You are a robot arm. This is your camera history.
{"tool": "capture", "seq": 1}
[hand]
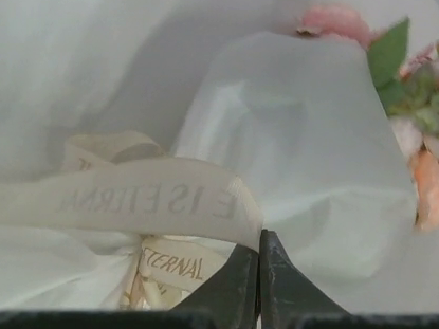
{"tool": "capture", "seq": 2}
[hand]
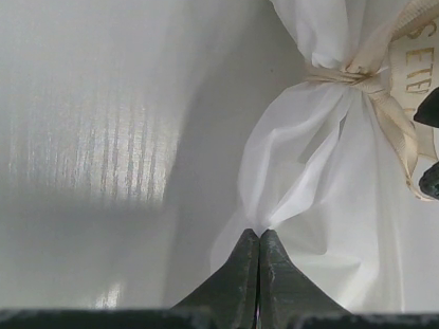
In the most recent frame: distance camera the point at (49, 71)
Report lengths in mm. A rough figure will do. 126 millimetres
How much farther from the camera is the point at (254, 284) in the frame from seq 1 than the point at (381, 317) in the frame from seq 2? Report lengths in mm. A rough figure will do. 63 millimetres
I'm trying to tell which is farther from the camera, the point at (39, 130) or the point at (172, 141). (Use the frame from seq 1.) The point at (172, 141)
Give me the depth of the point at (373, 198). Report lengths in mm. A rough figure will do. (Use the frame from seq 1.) 241 millimetres
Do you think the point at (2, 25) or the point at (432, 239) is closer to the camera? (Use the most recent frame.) The point at (2, 25)
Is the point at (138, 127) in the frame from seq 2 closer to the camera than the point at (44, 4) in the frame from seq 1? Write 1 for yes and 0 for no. 1
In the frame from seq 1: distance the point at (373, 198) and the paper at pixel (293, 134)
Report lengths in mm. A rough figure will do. 62 millimetres
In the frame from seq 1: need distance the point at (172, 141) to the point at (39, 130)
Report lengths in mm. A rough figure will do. 85 millimetres
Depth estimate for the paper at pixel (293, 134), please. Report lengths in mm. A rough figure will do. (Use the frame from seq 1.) 246 millimetres
